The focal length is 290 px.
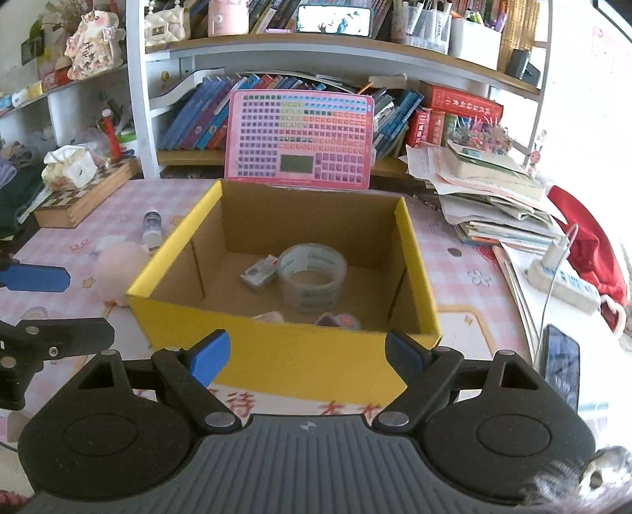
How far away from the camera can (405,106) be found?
1.999 feet

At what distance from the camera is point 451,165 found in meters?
0.526

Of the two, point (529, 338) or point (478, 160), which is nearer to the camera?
point (529, 338)

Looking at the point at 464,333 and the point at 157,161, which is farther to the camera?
the point at 157,161

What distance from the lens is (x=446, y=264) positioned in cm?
44.8

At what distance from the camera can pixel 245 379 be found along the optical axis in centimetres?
25.7

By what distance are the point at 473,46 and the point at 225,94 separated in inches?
22.97

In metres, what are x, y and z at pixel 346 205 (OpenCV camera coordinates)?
(0.050, -0.074, 0.367)

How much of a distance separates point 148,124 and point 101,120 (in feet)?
1.183

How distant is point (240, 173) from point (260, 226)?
280 mm

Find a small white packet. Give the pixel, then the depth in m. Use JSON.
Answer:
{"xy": [259, 273], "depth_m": 0.384}

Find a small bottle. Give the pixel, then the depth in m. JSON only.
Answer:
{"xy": [152, 227], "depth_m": 0.435}

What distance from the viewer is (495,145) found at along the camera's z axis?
592 mm

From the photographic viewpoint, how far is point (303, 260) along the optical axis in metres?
0.400

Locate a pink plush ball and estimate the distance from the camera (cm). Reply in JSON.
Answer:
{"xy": [119, 269], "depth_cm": 30.6}

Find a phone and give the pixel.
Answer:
(561, 368)

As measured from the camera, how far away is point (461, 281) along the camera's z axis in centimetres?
41.9

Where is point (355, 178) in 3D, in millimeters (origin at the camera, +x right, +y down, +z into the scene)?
(108, -187, 623)

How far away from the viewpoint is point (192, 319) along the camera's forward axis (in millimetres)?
205

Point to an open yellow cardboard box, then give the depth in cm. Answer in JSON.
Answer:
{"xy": [300, 356], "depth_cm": 21.7}

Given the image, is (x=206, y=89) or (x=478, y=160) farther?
(x=206, y=89)

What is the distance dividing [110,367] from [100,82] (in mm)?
1185
